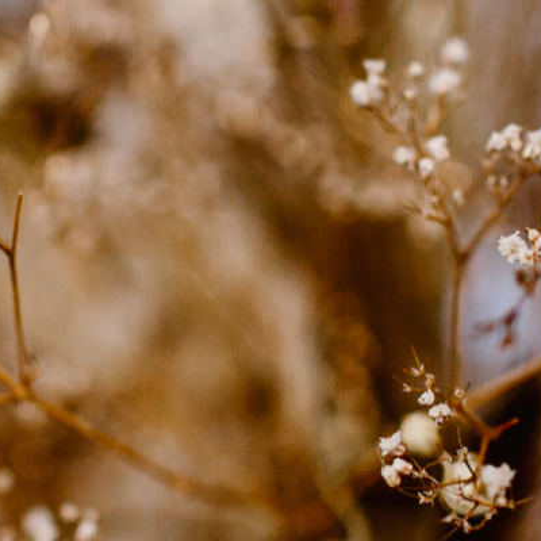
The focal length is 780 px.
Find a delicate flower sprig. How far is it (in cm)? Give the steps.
Position in the image: (432, 154)
Edge pixels: (419, 64), (457, 372)
Size in pixels = √((457 − 419)² + (372 − 64)²) = 310 px
Actual size ≈ 4.7 cm
Distance = focal length × actual size ÷ size in pixels = 780 × 4.7 ÷ 310 = 11.8 cm
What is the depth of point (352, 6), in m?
0.17
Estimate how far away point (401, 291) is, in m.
0.18
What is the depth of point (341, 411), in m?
0.18
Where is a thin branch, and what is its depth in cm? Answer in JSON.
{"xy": [530, 368], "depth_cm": 12.5}
